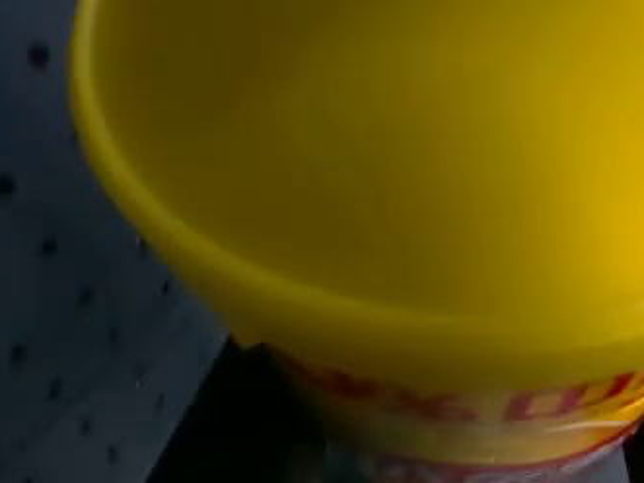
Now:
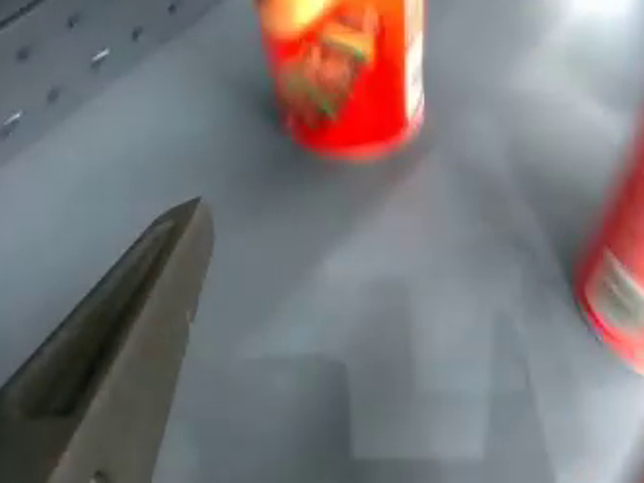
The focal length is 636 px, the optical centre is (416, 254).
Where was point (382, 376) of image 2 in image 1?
out of view
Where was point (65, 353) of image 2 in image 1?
on the gripper
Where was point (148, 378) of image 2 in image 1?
on the gripper
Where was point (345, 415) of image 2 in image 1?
out of view
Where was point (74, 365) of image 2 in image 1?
on the gripper
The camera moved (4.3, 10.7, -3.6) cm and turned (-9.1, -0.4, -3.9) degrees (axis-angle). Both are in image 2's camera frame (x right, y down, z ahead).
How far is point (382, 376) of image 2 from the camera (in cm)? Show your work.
Same point in image 1: out of view, so can't triangulate
Depth ≈ 23.0 cm
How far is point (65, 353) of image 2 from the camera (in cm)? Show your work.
Same point in image 1: it moves with the camera, so can't triangulate
Depth ≈ 8.6 cm
